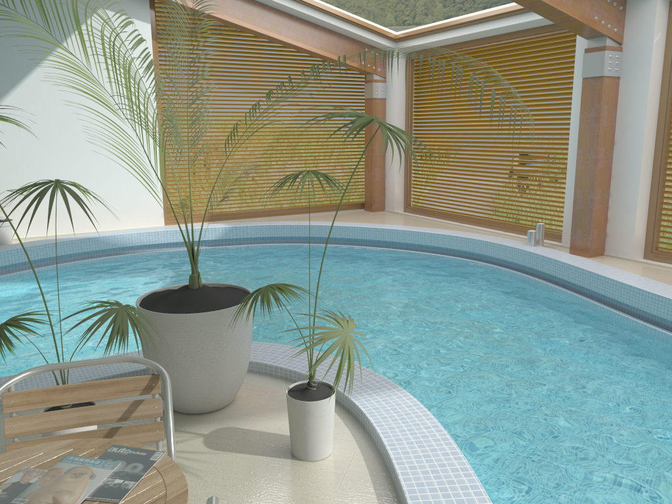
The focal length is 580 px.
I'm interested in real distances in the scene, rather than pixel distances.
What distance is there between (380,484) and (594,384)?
7.69 ft

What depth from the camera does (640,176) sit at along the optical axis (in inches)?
272

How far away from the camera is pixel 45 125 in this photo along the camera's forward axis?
877 cm

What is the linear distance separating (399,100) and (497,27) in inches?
108

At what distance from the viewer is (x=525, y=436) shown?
11.7 ft

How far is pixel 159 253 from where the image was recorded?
29.6ft

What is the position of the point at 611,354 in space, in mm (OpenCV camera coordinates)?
(2301, 853, 4865)

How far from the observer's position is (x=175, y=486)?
1.45 meters

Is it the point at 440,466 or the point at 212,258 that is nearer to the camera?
the point at 440,466

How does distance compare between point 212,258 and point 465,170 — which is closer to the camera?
point 212,258

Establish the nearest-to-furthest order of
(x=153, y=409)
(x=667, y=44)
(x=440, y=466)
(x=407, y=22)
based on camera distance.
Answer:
(x=153, y=409) → (x=440, y=466) → (x=667, y=44) → (x=407, y=22)

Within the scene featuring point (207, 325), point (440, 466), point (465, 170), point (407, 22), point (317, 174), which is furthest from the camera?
point (407, 22)

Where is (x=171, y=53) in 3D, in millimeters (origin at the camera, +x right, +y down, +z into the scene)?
(-938, -1132, 3320)

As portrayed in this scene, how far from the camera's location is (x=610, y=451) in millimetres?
3400

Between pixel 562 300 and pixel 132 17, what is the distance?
7.55m

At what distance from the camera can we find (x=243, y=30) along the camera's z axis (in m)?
9.89

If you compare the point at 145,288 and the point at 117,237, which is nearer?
the point at 145,288

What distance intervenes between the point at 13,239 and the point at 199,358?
7.06 metres

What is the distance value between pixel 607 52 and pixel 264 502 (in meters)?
6.48

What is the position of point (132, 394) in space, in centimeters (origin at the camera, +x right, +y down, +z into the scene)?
(-77, 54, 222)

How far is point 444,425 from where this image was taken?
371 centimetres

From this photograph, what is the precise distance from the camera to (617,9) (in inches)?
266

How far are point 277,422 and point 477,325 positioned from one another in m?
2.92
